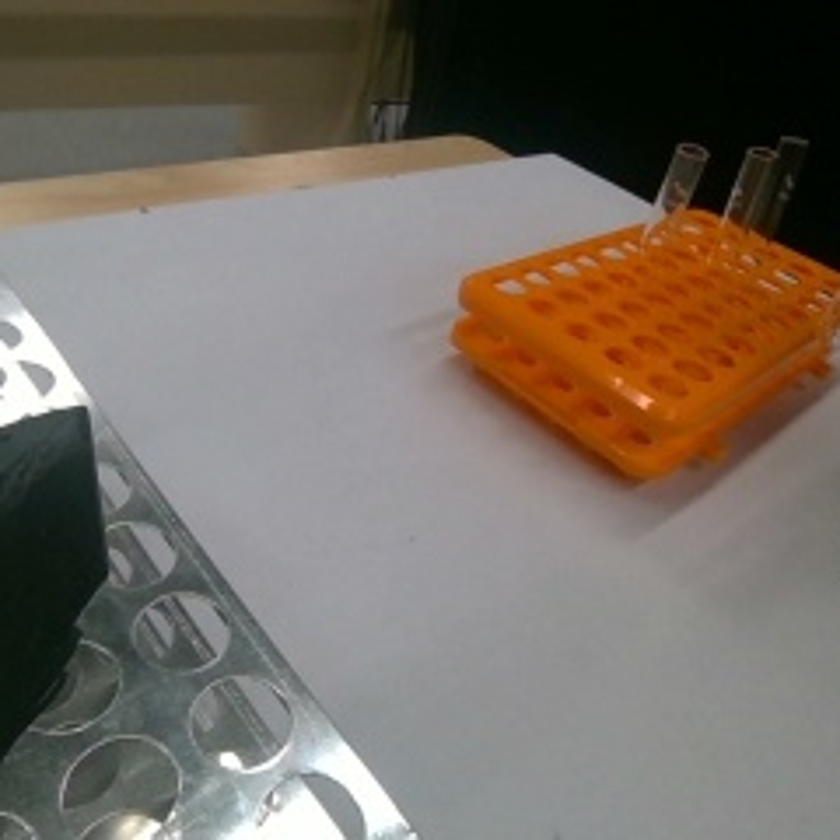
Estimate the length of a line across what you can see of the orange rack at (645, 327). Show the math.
Physical size ≈ 14.2 cm
Edges: (501, 266), (771, 391)
Size in the image = √((771 - 501)² + (391 - 266)²) = 298 px
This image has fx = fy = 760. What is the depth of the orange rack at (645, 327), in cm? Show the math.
Depth = focal length × physical size / size in the image = 760 × 14.2 / 298 = 36.2 cm
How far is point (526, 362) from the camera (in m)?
0.36
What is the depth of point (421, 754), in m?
0.22
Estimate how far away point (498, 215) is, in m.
0.55
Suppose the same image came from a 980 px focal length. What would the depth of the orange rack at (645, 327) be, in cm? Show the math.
Depth = focal length × physical size / size in the image = 980 × 14.2 / 298 = 46.7 cm
